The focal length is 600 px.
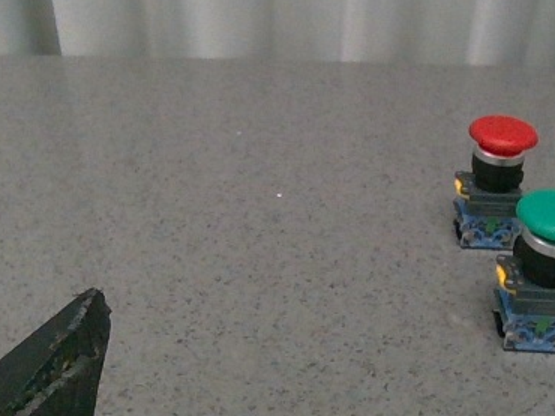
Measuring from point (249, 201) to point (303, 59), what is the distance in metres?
0.316

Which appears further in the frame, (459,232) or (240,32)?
(240,32)

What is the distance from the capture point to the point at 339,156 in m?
0.461

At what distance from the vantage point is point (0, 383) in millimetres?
77

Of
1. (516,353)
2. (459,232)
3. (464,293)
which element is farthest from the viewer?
(459,232)

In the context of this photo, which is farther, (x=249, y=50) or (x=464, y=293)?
(x=249, y=50)

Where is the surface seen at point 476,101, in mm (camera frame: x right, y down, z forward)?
(190, -102, 562)

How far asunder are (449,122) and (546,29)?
0.755 feet

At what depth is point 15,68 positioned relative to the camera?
61.9cm

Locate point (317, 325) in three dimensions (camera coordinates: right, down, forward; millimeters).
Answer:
(20, 59, 309)

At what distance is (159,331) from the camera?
306 millimetres

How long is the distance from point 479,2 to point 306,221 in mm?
379

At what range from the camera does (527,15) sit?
24.81 inches

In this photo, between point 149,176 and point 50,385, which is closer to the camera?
point 50,385

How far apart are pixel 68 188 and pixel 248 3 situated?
0.320 metres

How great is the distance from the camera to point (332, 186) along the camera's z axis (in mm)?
424

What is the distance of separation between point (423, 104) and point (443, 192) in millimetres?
161

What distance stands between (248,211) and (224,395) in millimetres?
150

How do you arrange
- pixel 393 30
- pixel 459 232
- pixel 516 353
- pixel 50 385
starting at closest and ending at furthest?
pixel 50 385
pixel 516 353
pixel 459 232
pixel 393 30

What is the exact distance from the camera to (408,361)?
289 millimetres

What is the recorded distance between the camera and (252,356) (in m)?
0.292

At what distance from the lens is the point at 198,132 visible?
49.6 centimetres

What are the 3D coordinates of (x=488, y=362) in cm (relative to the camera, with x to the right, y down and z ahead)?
(10.1, 7.4, 28.8)
